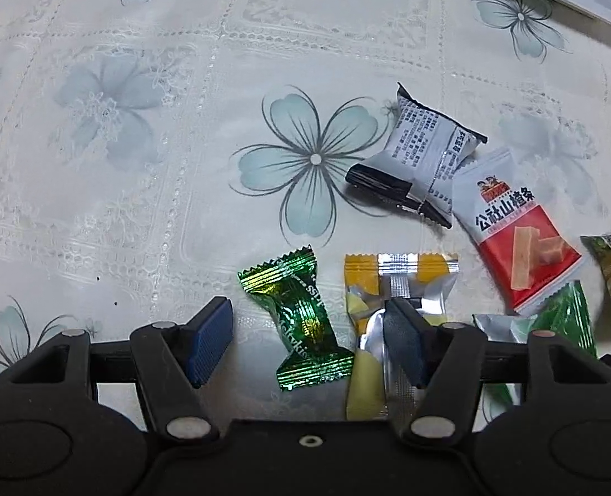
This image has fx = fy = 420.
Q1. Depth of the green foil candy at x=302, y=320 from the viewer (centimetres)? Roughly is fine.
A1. About 17 centimetres

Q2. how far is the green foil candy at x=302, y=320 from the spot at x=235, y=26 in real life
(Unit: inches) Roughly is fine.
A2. About 6 inches

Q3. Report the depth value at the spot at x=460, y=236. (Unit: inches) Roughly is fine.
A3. About 8 inches

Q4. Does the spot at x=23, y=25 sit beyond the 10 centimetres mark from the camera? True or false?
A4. True

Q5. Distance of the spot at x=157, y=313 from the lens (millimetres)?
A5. About 178 millimetres

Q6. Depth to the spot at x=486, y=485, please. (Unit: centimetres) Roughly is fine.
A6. About 5 centimetres

